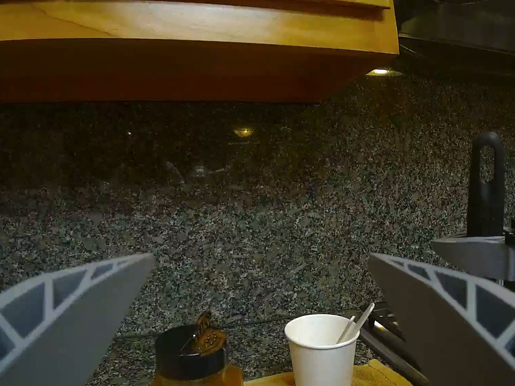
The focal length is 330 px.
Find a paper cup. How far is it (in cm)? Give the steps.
Position in the image: (321, 364)
Edge pixels: (294, 374), (353, 363)
Size in the image = √((353 - 294)² + (374 - 363)²) = 60 px
True size ≈ 6.8 cm
Distance from the camera = focal length × true size / size in the image = 330 × 6.8 / 60 = 37.4 cm
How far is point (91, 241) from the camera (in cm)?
59.5
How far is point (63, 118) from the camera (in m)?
0.595
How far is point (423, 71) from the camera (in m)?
0.791
